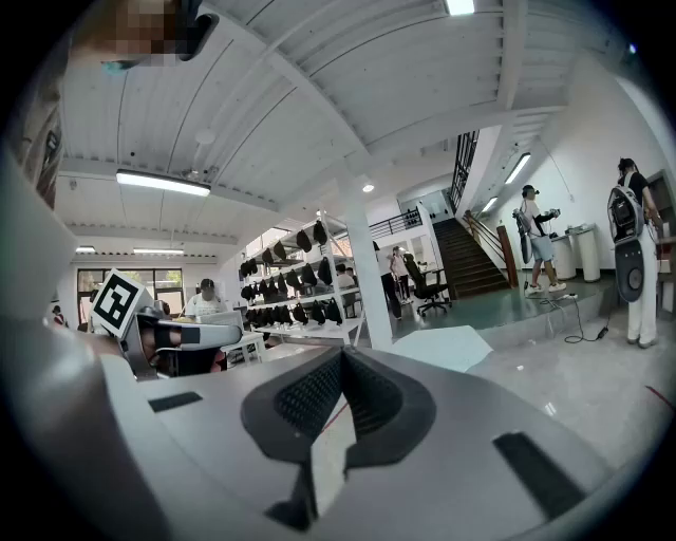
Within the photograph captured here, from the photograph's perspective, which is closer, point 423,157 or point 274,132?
point 274,132

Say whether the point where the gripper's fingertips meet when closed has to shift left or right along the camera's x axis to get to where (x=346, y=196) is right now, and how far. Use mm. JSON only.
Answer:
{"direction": "right", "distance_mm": 95}

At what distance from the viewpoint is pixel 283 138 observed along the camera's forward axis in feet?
5.195

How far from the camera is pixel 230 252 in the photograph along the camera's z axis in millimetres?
4229

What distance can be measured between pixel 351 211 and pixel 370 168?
726 millimetres

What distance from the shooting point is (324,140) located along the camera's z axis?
5.702 ft

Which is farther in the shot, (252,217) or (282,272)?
(252,217)

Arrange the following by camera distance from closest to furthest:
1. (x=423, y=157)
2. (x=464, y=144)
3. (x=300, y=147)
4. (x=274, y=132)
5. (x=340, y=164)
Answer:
(x=274, y=132), (x=300, y=147), (x=340, y=164), (x=464, y=144), (x=423, y=157)

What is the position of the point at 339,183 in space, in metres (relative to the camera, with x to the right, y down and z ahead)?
(-0.015, -1.252, 2.166)

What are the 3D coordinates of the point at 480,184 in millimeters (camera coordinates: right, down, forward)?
(3258, -1992, 2783)

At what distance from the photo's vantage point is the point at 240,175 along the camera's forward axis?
77.76 inches

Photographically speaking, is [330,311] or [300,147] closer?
[330,311]

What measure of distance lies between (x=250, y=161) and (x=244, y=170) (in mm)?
215

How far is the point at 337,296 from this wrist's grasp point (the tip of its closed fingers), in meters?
1.527

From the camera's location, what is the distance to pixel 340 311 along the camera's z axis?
158.1 centimetres

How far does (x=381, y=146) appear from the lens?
1.839 m

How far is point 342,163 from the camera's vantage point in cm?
212.2

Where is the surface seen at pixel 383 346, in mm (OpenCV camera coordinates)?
(554, 981, 1906)

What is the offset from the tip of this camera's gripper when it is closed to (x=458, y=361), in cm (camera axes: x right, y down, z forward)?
(51.2, 34.2, 43.1)

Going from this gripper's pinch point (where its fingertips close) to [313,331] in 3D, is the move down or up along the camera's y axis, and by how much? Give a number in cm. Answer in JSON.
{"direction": "down", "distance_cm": 68.9}

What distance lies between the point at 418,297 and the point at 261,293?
262.0 cm

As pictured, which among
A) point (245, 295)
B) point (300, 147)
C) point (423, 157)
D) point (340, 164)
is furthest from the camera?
point (423, 157)

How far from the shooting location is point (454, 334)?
81.9 cm

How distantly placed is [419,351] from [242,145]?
2648 mm

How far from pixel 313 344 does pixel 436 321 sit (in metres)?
2.083

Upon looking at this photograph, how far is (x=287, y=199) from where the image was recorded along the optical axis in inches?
109.81

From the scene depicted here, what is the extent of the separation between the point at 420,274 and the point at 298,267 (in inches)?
80.52
